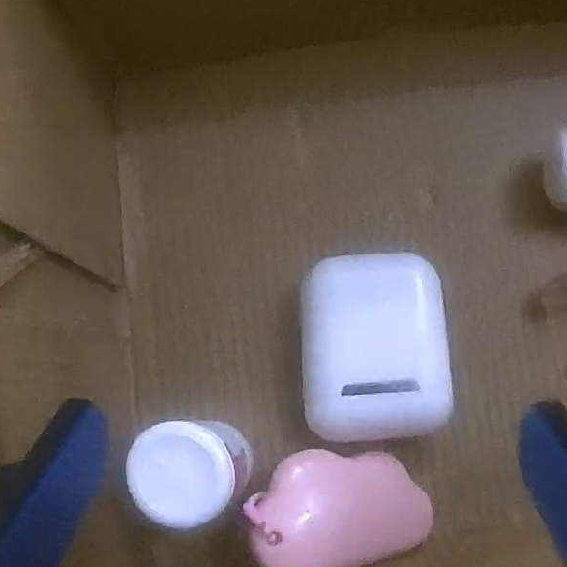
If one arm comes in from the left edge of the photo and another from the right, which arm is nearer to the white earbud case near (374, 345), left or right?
Right.
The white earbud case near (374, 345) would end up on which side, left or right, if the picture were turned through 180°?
Left.
